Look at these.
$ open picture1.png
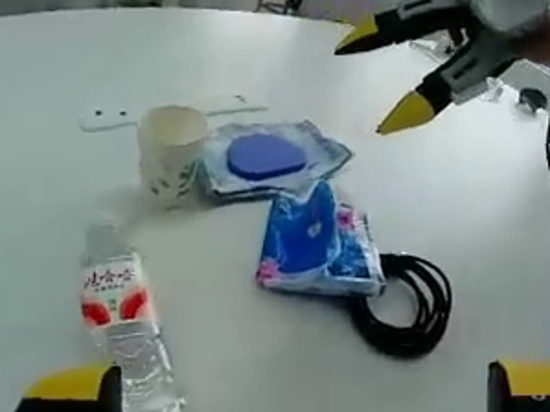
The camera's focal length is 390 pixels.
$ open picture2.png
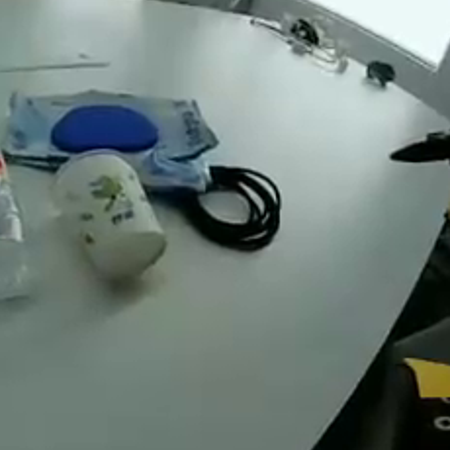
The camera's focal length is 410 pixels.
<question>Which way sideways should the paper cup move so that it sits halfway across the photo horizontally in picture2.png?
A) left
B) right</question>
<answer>B)</answer>
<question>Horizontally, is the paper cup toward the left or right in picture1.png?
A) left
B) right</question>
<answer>A)</answer>
